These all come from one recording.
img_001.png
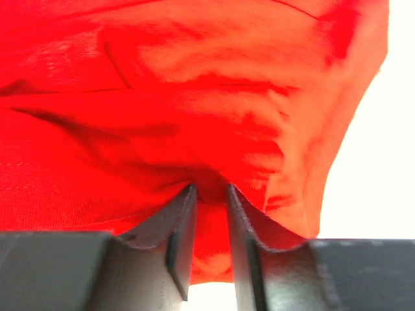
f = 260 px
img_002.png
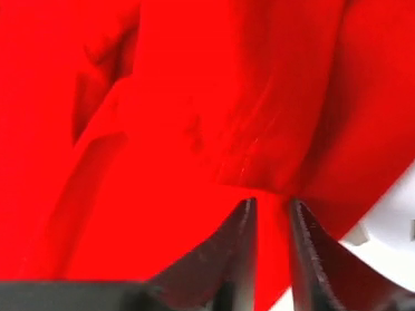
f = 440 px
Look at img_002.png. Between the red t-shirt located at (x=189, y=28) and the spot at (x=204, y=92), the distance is 0.02 metres.
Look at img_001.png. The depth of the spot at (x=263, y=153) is 0.14 metres.
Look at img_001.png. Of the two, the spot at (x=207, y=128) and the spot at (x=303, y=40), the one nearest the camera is the spot at (x=207, y=128).
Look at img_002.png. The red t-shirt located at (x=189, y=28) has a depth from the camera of 0.15 metres.
